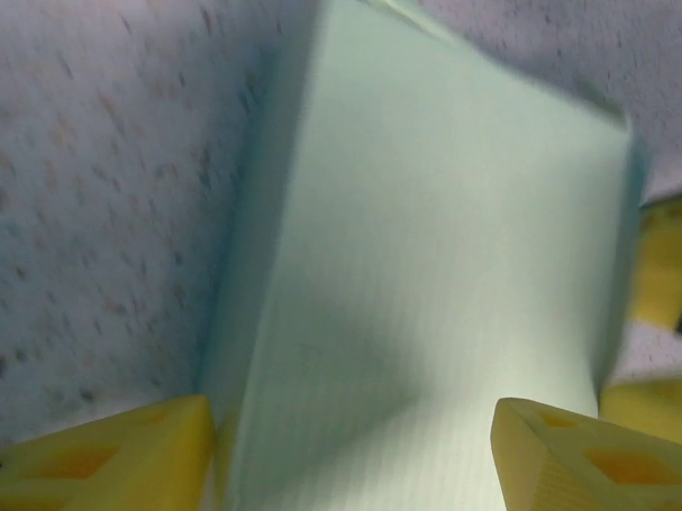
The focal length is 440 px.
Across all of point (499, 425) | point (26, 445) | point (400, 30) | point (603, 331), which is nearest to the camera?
point (26, 445)

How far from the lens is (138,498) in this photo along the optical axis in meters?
0.06

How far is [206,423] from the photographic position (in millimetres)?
90

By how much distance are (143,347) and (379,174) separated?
0.07m

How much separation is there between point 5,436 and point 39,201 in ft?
0.17

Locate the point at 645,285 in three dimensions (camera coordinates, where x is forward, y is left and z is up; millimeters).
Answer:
(174, -124, -12)

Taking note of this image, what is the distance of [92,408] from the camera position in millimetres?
105

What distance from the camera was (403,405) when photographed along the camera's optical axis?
0.10m

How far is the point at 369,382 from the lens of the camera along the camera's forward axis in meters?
0.10

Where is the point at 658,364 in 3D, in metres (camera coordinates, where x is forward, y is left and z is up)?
(0.296, -0.220, -0.075)

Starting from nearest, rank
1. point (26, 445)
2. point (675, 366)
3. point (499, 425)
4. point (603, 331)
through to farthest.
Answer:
point (26, 445), point (499, 425), point (603, 331), point (675, 366)

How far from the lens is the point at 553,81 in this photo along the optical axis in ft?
0.73

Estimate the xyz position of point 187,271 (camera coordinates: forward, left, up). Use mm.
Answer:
(118, 41, -4)

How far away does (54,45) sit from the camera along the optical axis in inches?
3.99

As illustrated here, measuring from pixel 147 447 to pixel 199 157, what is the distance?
0.253ft

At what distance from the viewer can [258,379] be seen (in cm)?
8.7

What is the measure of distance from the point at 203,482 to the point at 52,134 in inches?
3.34

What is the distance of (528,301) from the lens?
124 mm

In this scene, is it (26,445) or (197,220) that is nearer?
(26,445)

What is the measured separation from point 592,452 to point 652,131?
307 millimetres

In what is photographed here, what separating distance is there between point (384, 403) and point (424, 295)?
27 mm

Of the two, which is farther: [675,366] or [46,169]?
[675,366]
